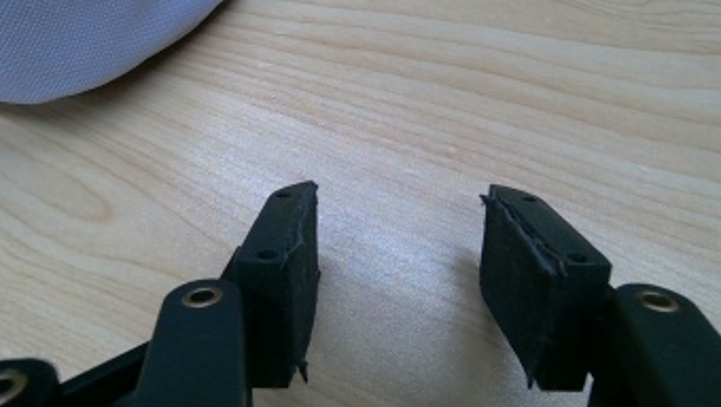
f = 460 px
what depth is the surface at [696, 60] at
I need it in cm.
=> approx. 14.6 centimeters
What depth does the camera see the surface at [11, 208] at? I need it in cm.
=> approx. 11.7 centimeters
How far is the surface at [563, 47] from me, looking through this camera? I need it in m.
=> approx. 0.148 meters
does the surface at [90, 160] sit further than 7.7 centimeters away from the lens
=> yes
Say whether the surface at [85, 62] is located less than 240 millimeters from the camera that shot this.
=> yes
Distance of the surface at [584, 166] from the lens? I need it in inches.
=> approx. 4.9 inches
